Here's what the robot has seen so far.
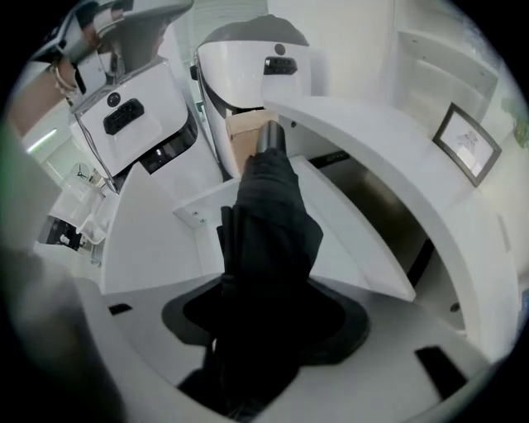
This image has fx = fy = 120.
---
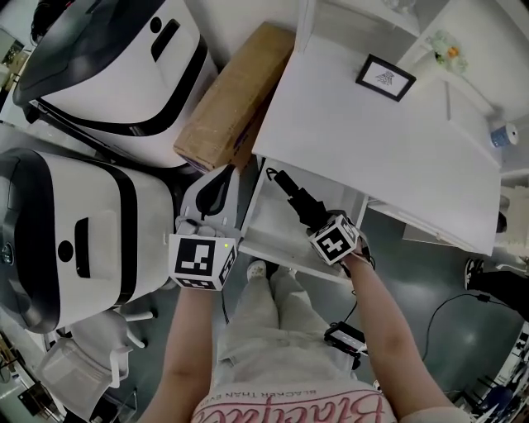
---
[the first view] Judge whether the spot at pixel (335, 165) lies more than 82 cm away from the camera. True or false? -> False
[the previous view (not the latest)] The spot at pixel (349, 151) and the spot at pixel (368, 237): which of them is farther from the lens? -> The spot at pixel (368, 237)
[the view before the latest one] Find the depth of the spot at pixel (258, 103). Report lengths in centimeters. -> Roughly 43.2 cm
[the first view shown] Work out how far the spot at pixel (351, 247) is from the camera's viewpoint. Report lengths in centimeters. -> Roughly 19.9 cm
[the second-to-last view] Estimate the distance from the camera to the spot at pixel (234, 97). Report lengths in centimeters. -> Roughly 40.1 cm
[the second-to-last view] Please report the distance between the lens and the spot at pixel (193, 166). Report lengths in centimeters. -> Roughly 54.8 cm
